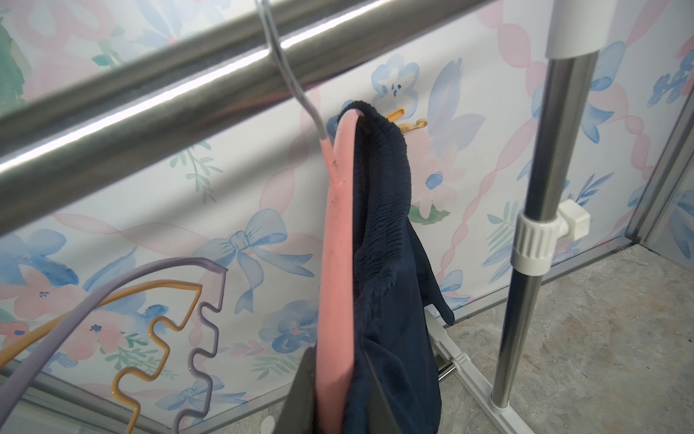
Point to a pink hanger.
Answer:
(338, 245)

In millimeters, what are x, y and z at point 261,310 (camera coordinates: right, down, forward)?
(-149, 154, 451)

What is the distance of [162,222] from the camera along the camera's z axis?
0.33 m

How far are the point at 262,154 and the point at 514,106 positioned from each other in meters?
0.38

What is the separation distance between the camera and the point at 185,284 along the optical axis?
38.5 centimetres

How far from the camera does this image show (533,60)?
336 millimetres

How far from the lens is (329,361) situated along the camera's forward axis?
2.83 inches

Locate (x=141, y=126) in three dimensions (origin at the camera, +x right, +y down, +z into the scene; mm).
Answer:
(-52, -23, 63)

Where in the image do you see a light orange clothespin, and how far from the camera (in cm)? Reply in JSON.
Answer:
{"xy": [411, 123], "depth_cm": 34.4}

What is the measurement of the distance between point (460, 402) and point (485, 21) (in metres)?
0.56

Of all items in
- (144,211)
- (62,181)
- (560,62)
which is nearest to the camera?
(62,181)

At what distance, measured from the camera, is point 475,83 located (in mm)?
335

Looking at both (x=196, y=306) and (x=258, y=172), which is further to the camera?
(x=196, y=306)

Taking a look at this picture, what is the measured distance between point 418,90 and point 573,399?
0.53 metres

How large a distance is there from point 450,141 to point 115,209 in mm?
470

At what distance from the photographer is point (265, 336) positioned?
487 millimetres

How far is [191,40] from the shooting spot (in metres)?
0.06

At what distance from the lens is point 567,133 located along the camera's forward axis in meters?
0.14

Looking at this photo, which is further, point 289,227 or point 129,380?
point 129,380
